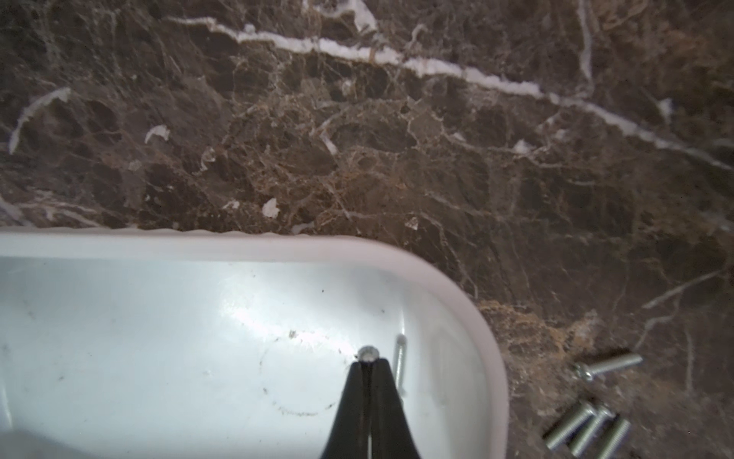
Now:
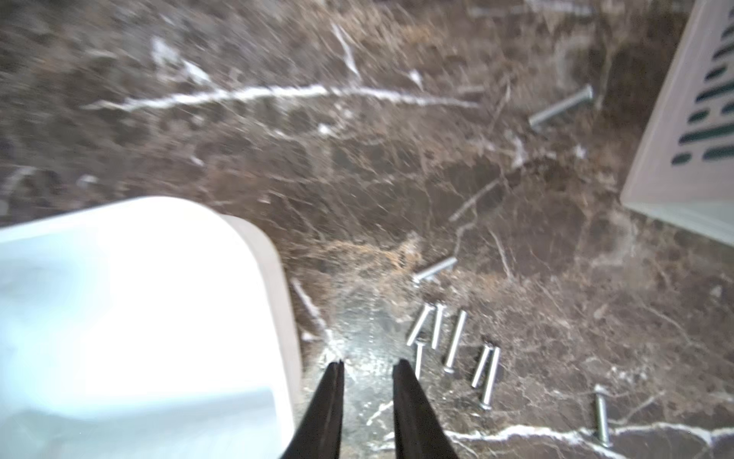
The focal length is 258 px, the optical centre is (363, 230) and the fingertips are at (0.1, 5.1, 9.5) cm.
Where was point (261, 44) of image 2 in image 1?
out of view
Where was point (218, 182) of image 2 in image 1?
[353, 184]
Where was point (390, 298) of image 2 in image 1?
[538, 384]
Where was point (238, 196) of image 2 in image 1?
[377, 211]
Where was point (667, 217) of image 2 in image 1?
out of view
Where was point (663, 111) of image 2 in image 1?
out of view
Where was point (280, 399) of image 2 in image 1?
out of view
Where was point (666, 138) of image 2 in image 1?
out of view
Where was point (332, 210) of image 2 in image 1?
[500, 259]
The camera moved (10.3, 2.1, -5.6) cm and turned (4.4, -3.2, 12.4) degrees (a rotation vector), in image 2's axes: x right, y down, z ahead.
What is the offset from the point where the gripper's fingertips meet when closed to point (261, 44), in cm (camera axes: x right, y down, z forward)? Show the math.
Match in image 1: out of view, so can't triangulate
Estimated depth ~ 17.8 cm
Right of the camera ~ -7.1 cm
Down from the camera ~ -12.0 cm
Offset = (right, down, depth) - fingertips = (-7.1, -12.0, 17.8) - (0.1, 5.1, 9.5) = (-7.2, -17.1, 8.3) cm
Between the fingers? no
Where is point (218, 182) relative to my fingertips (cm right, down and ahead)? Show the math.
Match in image 1: (353, 184)
Lens distortion: small
Corrected for the turn = (353, 184) rotated by (-4.4, 3.2, -12.4) degrees = (360, 206)
Shift in x = 360 - 218 = 142 px
Pixels from centre = 360 - 363 = -3 px
Depth = (focal length * move right - pixels from centre * move ahead) / shift = (258 * 10.3 - (-3) * (-5.6)) / 142 = (2657.4 - 16.8) / 142 = 2640.6 / 142 = 18.6 cm
Right of the camera ~ -10.5 cm
Down from the camera ~ -3.2 cm
Offset = (right, down, depth) - fingertips = (-10.5, -3.2, 18.6) - (0.1, 5.1, 9.5) = (-10.6, -8.3, 9.1) cm
Between the fingers? no
